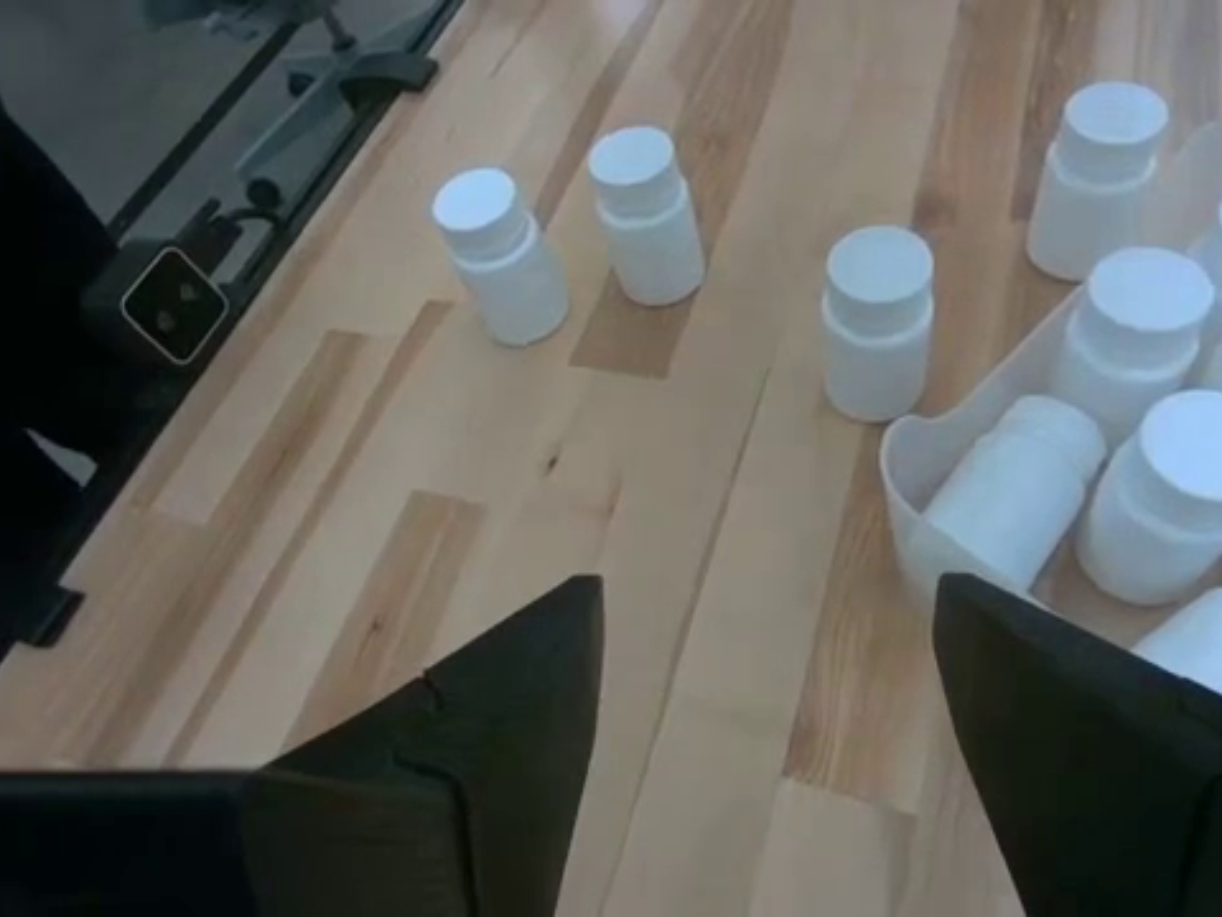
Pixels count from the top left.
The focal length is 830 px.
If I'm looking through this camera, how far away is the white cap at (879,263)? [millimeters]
It's roughly 283mm from the lens.
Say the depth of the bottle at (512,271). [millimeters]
Roughly 346mm from the viewpoint.
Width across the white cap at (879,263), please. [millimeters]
About 34mm, judging by the image.
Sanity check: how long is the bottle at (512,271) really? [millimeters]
Around 76mm, longest side.
